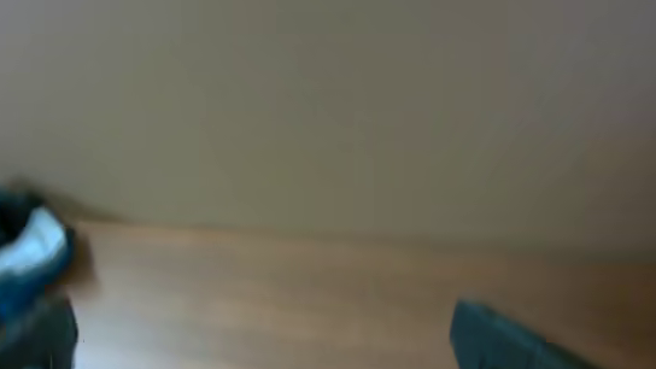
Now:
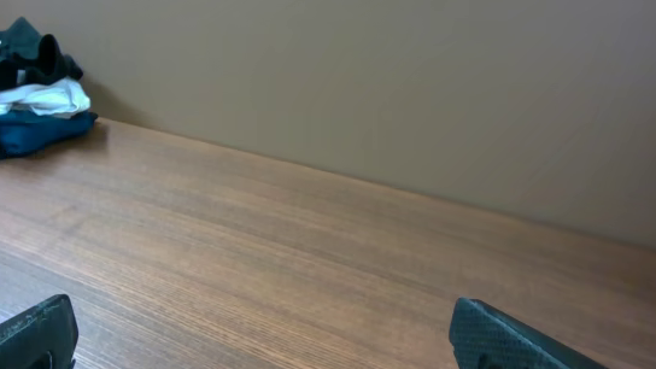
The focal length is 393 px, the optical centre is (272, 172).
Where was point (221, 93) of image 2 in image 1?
[185, 187]
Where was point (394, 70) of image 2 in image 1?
[348, 147]
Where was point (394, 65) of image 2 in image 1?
[346, 143]
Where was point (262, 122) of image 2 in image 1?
[233, 204]
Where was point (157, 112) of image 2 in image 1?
[130, 210]
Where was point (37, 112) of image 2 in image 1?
[19, 273]
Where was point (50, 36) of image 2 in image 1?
[0, 203]
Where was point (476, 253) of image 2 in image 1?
hidden
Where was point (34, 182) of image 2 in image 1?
hidden
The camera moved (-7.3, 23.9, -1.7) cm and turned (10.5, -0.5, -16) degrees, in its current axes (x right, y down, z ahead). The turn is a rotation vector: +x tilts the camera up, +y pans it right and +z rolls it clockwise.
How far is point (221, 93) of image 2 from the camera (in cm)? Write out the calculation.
Match in image 1: (185, 187)
Lens distortion: small
With the camera's turn undone = (185, 187) rotated by (-10.5, 0.5, 16) degrees = (176, 235)
Shift in y = 235 - 93 = 142 px
Pixels from centre = 235 - 172 = 63 px
Depth = (focal length * move down - pixels from centre * move ahead) / shift = (393 * 23.9 - 63 * (-1.7)) / 142 = (9392.7 - (-107.1)) / 142 = 9499.8 / 142 = 66.9 cm
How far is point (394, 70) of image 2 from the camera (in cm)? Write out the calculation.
Match in image 1: (348, 147)
Lens distortion: small
With the camera's turn undone = (348, 147) rotated by (-10.5, 0.5, 16) degrees = (346, 241)
Shift in y = 241 - 70 = 171 px
Pixels from centre = 241 - 172 = 69 px
Depth = (focal length * move down - pixels from centre * move ahead) / shift = (393 * 23.9 - 69 * (-1.7)) / 171 = (9392.7 - (-117.3)) / 171 = 9510 / 171 = 55.6 cm
